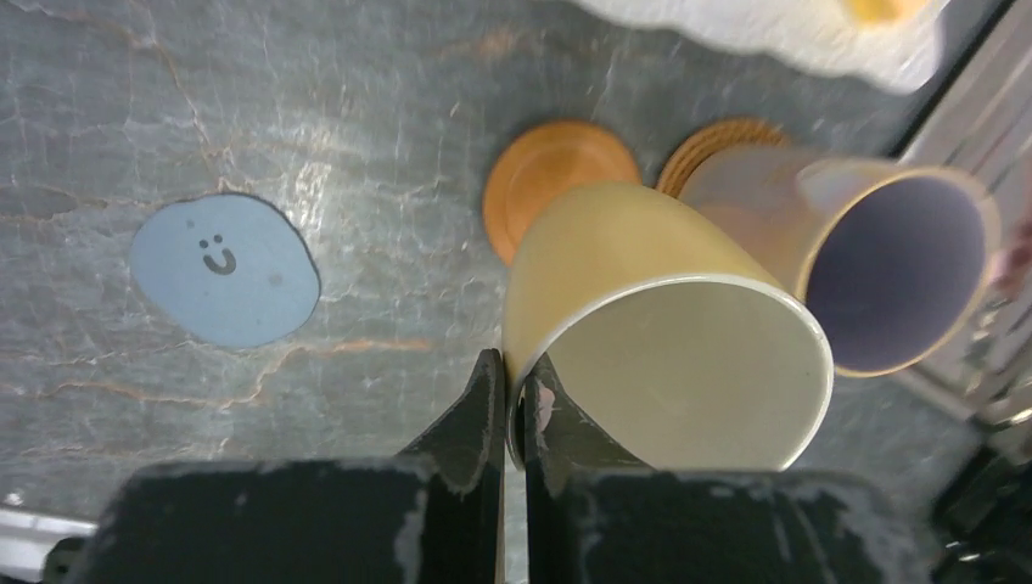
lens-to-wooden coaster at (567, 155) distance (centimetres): 28.1
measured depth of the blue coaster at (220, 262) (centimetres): 27.1
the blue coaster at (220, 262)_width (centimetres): 8.2
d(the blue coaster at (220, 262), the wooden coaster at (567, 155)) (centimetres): 19.0
